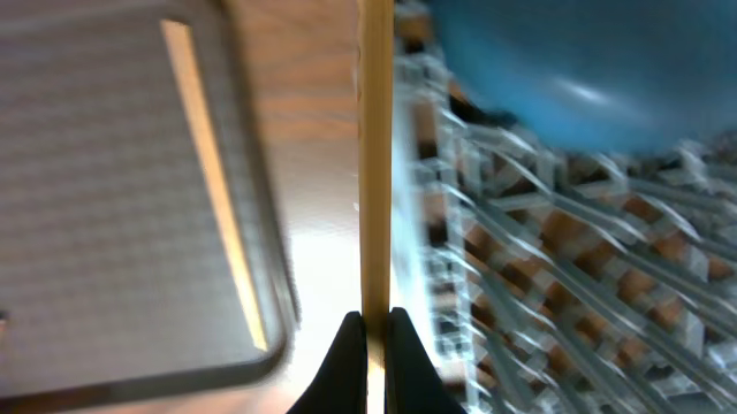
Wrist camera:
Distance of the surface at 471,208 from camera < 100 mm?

no

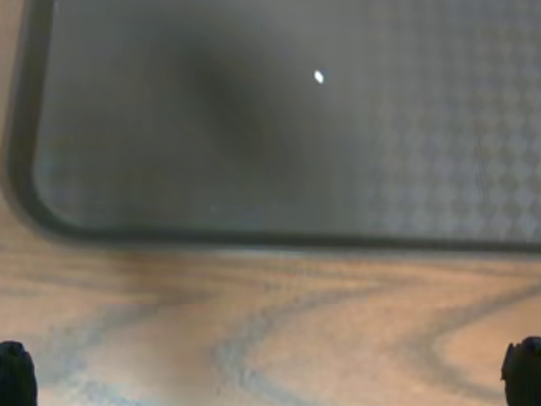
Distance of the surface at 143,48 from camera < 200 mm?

no

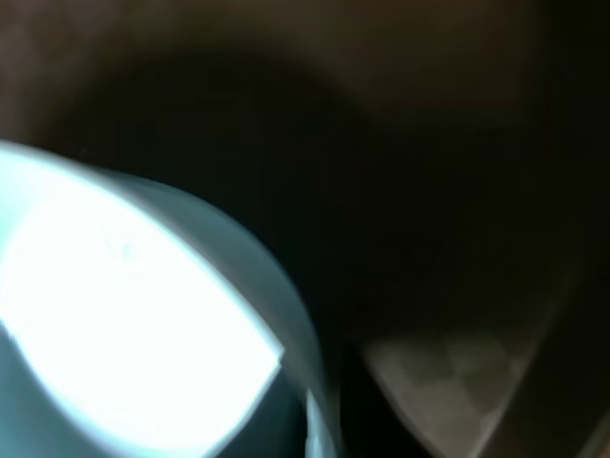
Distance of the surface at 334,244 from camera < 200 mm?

yes

